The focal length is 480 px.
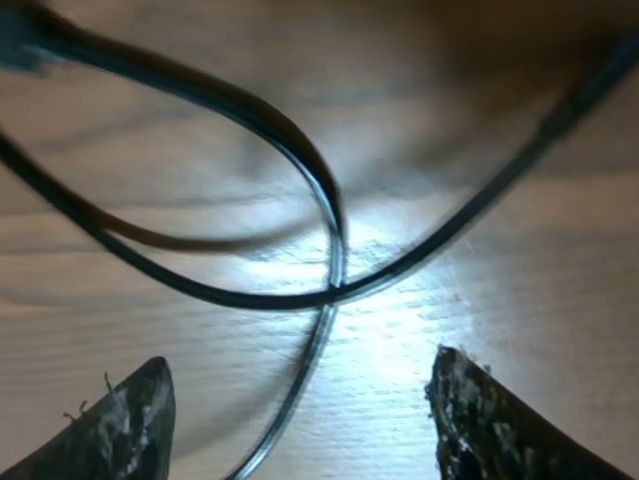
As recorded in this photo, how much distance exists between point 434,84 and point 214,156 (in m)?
0.057

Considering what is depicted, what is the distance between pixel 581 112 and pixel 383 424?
0.116 meters

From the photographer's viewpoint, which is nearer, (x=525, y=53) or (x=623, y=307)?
(x=525, y=53)

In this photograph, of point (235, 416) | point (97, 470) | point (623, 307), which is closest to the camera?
point (97, 470)

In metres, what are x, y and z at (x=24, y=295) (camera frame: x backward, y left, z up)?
(-0.153, 0.099, -0.019)

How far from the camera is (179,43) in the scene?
0.359 feet

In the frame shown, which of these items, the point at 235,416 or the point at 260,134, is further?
the point at 235,416

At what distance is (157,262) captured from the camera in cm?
14.1

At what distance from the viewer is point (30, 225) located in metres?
0.138

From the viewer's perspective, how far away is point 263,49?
109mm

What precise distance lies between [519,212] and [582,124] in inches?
0.98

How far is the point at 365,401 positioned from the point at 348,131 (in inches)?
3.68

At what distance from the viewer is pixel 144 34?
0.109 m

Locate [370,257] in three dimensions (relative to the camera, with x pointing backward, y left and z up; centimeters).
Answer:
(-13.4, -1.4, -0.5)

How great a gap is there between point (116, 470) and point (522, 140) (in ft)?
0.352

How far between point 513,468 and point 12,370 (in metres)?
0.178

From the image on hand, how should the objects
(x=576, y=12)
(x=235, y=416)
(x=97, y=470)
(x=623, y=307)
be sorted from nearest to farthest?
(x=97, y=470) → (x=576, y=12) → (x=623, y=307) → (x=235, y=416)

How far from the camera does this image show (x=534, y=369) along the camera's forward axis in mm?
149

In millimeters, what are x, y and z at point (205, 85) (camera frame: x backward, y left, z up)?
(-114, 28, 38)

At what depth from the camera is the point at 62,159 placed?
12.7 cm

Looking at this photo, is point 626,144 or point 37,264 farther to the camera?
point 37,264

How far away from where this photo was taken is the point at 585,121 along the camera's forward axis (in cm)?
11.2

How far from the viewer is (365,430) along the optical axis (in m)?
0.170
